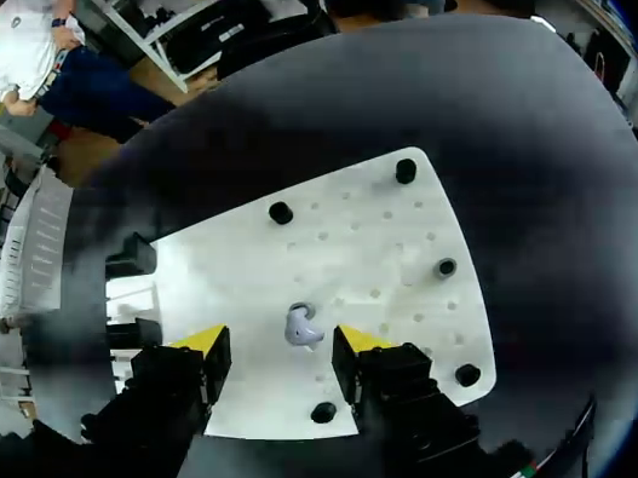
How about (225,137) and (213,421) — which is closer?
(213,421)

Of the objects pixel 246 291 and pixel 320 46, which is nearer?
pixel 246 291

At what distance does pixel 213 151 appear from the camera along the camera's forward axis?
204 millimetres

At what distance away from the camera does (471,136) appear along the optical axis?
152 mm

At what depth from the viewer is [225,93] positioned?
22.7cm

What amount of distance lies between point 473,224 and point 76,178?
3.170 metres

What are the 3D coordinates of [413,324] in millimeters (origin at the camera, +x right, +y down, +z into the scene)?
(51, 46, 126)

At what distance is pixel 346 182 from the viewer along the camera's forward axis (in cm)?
15.7

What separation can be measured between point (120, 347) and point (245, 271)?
0.395 ft

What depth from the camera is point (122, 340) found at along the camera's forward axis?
0.135 m

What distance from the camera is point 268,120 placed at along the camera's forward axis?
0.650 feet

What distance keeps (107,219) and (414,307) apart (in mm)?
324

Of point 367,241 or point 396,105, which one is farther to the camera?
point 396,105

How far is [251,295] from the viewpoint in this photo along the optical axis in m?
0.151

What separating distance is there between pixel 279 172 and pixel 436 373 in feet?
0.544

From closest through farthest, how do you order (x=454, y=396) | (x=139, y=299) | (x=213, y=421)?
(x=454, y=396) → (x=213, y=421) → (x=139, y=299)

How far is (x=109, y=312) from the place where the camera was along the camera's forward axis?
178mm

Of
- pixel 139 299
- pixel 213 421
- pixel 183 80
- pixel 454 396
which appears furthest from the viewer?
pixel 183 80

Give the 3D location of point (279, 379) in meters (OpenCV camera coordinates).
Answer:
(-0.021, 0.082, 0.133)

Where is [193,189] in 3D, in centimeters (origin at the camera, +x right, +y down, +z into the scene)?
(-10.7, -4.3, 19.8)

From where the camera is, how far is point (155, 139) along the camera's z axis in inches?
9.46

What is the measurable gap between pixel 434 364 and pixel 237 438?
13.6 centimetres

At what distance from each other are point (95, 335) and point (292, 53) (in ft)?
1.253
